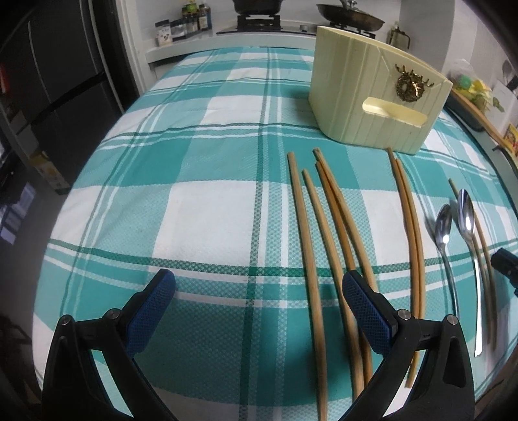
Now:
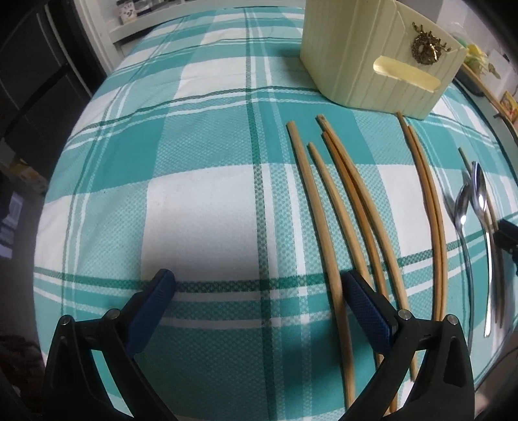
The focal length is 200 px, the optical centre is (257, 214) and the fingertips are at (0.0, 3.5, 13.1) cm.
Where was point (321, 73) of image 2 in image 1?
[321, 112]
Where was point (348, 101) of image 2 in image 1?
[343, 138]
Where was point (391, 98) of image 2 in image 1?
[380, 135]
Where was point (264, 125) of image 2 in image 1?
[269, 153]
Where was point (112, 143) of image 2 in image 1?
[144, 151]
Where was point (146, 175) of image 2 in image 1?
[170, 179]
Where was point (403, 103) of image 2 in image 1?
[393, 139]
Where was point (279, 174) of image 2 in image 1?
[276, 190]
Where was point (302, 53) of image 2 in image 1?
[310, 95]
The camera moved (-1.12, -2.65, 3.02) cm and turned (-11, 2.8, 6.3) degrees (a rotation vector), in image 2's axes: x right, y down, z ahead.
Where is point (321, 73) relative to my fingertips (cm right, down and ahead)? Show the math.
In image 1: (321, 112)
Lens distortion: too large to triangulate
Depth by eye: about 15.2 cm
Right of the camera: about 6.2 cm
Down from the camera: about -13.8 cm
Offset = (right, down, depth) - fingertips = (6.2, -13.8, 15.2) - (0.0, 3.5, 13.1) = (6.2, -17.3, 2.1) cm
If I closed now, would that point be between the fingertips? no
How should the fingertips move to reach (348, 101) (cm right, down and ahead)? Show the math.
In image 1: (343, 138)
Lens distortion: too large to triangulate
Depth by eye: about 15.5 cm
Right of the camera: about 8.8 cm
Down from the camera: about -10.8 cm
Offset = (right, down, depth) - fingertips = (8.8, -10.8, 15.5) - (0.0, 3.5, 13.1) = (8.8, -14.3, 2.4) cm
If I closed now, would that point be between the fingertips? no
